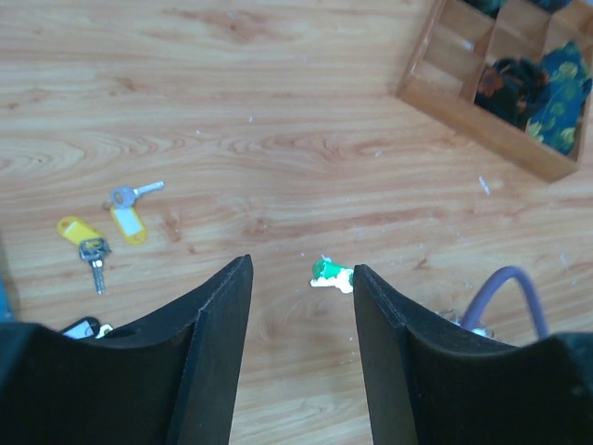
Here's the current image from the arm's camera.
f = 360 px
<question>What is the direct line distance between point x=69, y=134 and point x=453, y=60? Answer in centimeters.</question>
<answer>Around 50.3 cm, point to point.</answer>
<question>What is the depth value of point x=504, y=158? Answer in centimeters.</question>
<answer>I'd say 51.1 cm.</answer>
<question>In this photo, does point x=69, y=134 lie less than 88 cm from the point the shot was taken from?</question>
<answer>yes</answer>
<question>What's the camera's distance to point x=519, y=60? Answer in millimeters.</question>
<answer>466 mm, roughly.</answer>
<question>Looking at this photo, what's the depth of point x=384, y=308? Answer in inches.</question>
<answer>3.8 in.</answer>
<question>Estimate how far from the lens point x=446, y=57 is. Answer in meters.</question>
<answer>I'd say 0.515 m.</answer>
